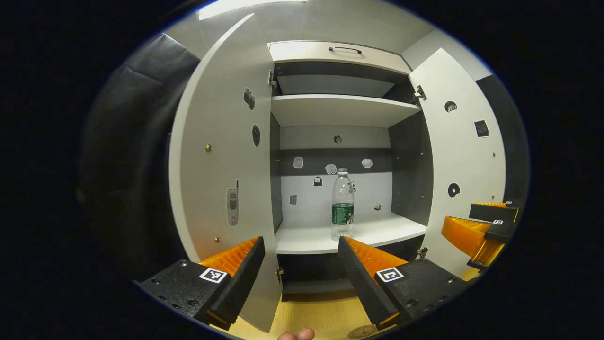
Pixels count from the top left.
whats closer to the camera the spot at pixel (296, 108) or the spot at pixel (214, 255)
The spot at pixel (214, 255)

Give me the depth of the spot at pixel (385, 272). Measure in centimetres. Roughly is fine. Write numbers in words.
Six centimetres

Find the distance between the spot at pixel (288, 184) and the camera. Measure in centimetres. Roughly is fine. Write numbers in words.
Fifty-eight centimetres

In the actual world, the spot at pixel (296, 108) is how far from the spot at pixel (385, 272) in centimetres? Roughly is fine. Write numbers in words.
Forty-six centimetres

distance from camera to the spot at pixel (271, 79) in centimetres? Roughly is fine. Write numbers in words.
Thirty-two centimetres

